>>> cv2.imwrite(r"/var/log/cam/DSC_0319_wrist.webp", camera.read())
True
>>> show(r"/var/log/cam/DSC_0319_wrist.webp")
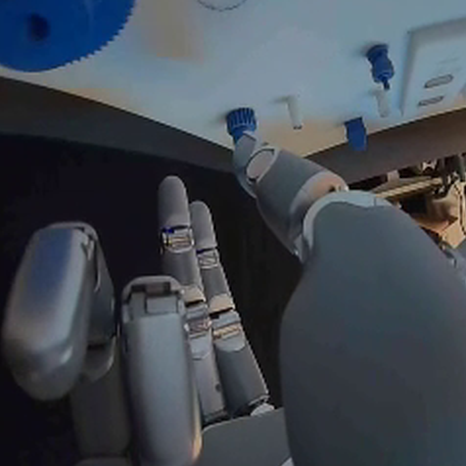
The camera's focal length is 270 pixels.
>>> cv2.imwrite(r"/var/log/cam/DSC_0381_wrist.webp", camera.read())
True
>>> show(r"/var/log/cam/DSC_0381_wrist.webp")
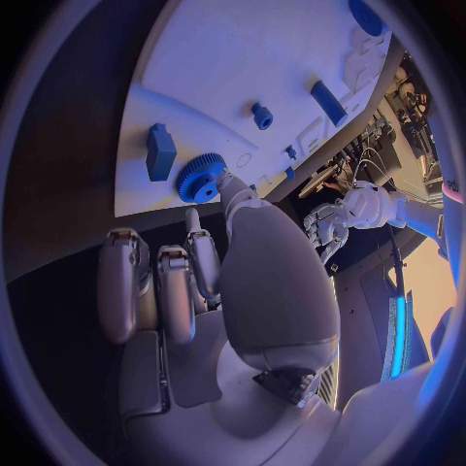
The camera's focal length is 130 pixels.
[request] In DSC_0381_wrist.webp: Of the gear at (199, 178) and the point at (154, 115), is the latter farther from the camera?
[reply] no
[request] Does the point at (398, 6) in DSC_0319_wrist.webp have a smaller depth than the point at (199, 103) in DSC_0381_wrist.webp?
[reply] no
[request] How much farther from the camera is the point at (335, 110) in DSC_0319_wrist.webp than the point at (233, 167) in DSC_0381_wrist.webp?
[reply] 4.5 cm
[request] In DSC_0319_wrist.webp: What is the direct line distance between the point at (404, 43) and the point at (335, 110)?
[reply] 8.9 cm
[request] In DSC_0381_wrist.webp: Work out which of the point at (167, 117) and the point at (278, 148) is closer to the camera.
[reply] the point at (167, 117)
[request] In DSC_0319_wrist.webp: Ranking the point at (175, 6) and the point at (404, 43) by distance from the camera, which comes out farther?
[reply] the point at (404, 43)
